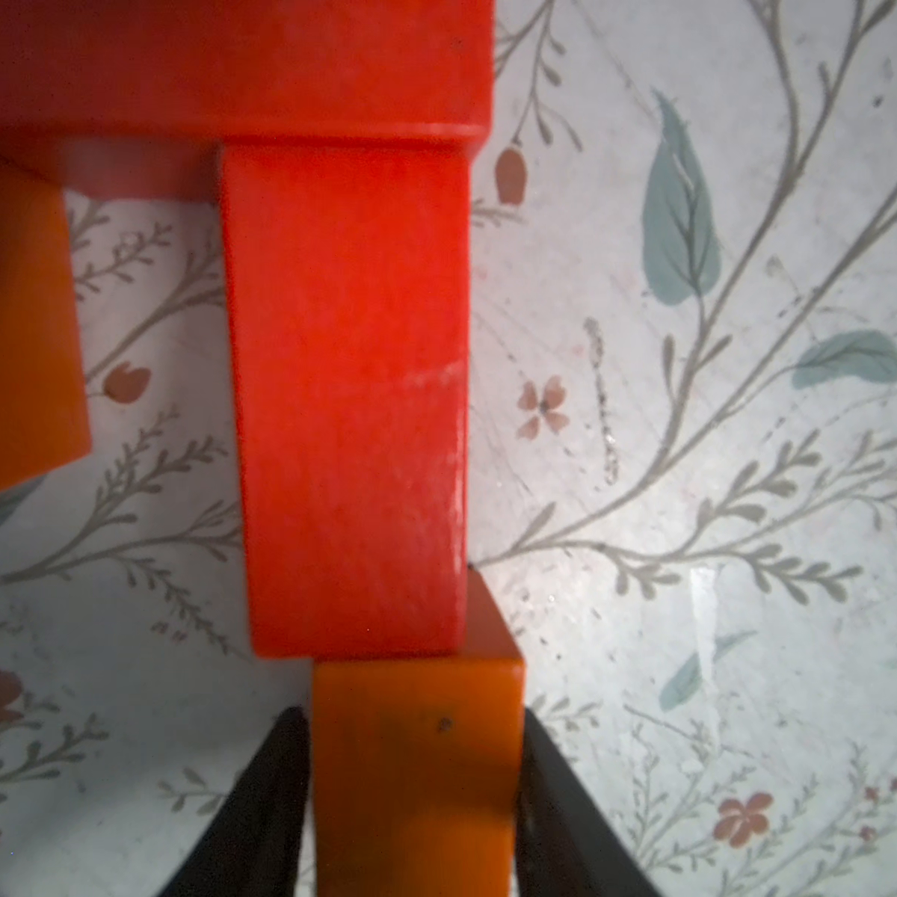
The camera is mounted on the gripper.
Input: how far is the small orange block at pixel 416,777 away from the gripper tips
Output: It measures 26 millimetres.
